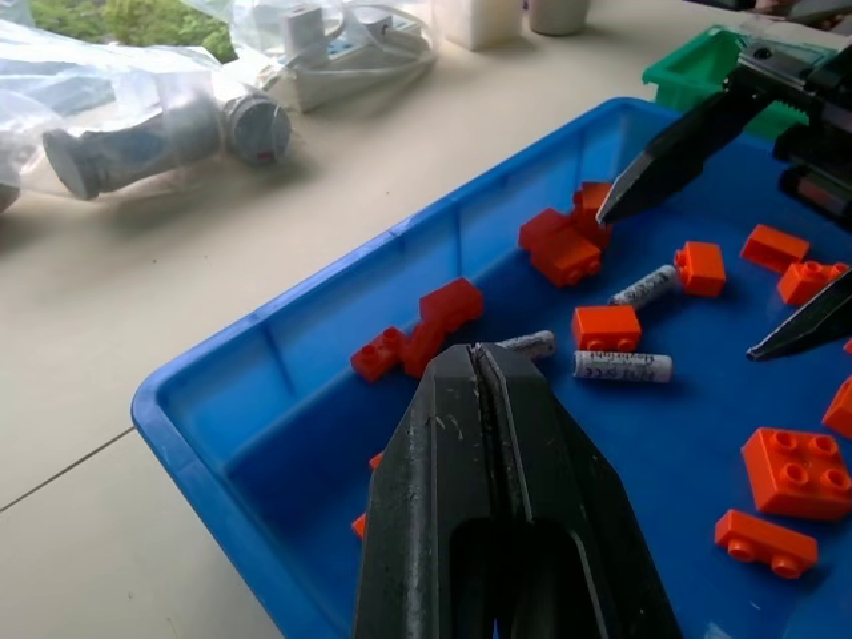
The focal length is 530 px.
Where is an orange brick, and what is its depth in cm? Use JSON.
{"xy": [796, 469], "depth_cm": 19.6}
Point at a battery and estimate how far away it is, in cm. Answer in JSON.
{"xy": [593, 365], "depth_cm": 24.2}
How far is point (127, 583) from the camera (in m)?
0.195
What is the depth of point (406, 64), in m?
0.479
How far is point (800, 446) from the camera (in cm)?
20.4
